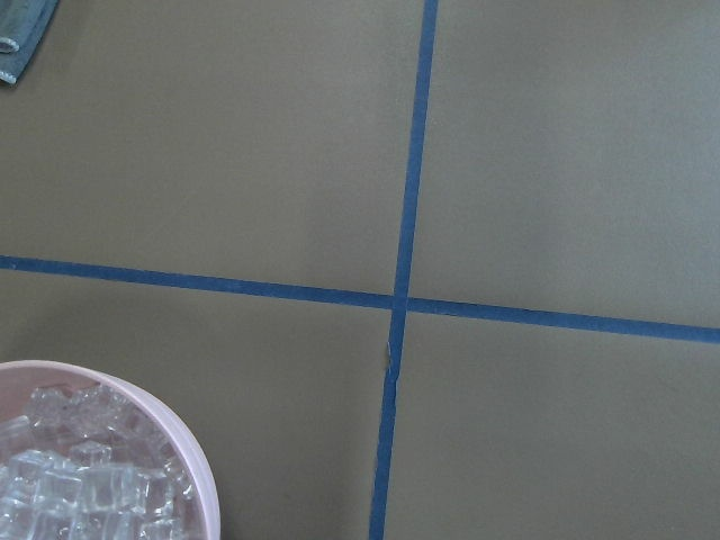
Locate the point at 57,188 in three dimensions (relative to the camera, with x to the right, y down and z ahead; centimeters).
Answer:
(-23.1, -6.1, 39.5)

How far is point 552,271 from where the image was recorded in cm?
36.3

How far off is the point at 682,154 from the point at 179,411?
0.399m

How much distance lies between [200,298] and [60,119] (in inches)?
7.20

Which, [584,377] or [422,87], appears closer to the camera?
[584,377]

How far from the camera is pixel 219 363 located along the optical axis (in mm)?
369

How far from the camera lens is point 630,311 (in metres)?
0.356

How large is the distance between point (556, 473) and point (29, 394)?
13.39 inches

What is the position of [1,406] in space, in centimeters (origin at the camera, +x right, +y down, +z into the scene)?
(-22.3, 8.6, 32.1)

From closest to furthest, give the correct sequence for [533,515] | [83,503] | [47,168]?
[83,503]
[533,515]
[47,168]

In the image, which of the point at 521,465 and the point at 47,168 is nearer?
the point at 521,465

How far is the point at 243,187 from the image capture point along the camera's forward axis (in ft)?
1.266

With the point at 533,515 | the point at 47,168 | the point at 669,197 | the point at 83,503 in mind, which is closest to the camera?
the point at 83,503

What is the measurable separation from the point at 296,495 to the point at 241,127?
268mm

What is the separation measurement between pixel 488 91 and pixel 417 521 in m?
0.307

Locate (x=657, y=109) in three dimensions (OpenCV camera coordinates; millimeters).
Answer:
(213, -114, 374)

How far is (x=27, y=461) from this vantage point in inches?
12.12

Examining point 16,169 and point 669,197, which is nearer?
point 669,197

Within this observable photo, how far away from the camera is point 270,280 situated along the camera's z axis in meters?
0.375

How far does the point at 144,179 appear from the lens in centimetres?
39.2

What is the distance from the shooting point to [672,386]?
347mm

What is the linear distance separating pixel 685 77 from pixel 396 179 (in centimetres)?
22.2

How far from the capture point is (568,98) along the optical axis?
1.244 ft
